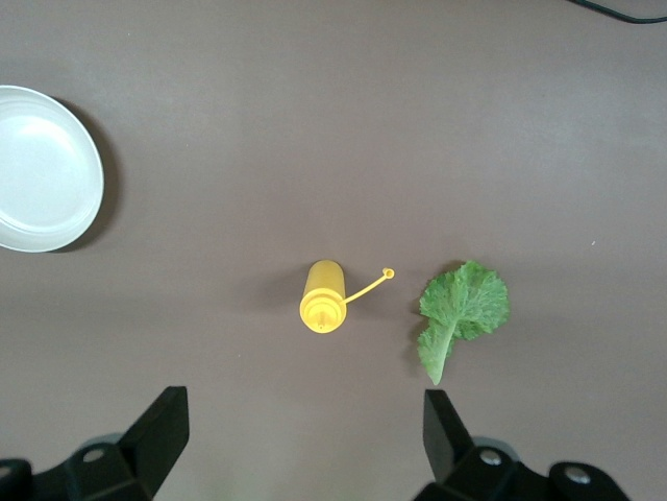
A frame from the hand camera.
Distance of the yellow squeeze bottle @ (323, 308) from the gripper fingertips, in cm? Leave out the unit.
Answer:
23.4
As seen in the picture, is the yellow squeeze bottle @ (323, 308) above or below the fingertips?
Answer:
above
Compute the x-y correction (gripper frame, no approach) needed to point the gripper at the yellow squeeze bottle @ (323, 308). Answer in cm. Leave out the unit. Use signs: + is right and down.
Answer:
0.1, 2.2
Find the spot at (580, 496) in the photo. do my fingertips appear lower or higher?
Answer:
higher
